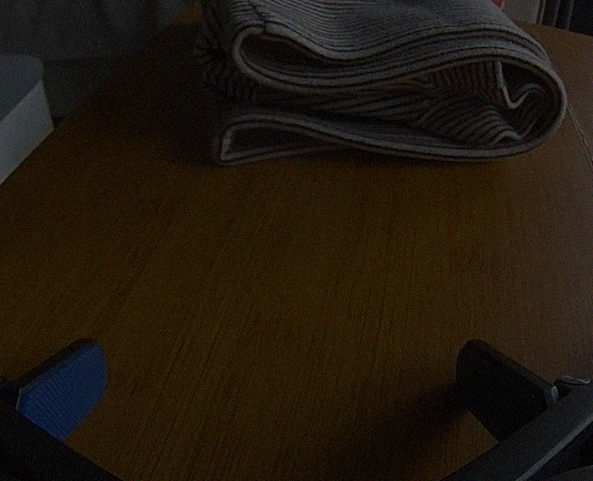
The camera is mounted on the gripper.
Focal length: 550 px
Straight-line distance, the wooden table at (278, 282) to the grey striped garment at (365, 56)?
Around 9.6 cm.
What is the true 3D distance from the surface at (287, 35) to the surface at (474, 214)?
approx 10.1 cm
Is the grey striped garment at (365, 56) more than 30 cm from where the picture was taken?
No
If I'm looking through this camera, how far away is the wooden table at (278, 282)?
Estimated at 18.2 cm.
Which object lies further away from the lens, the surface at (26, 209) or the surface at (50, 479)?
Looks like the surface at (26, 209).
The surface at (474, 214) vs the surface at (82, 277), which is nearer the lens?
That would be the surface at (82, 277).
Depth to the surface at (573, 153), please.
The surface at (573, 153) sits about 24.8 cm away.
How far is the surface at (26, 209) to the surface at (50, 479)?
The distance is about 16.6 cm.
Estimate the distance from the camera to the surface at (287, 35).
18.9 cm, roughly.
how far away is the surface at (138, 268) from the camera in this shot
Around 18.5 cm.
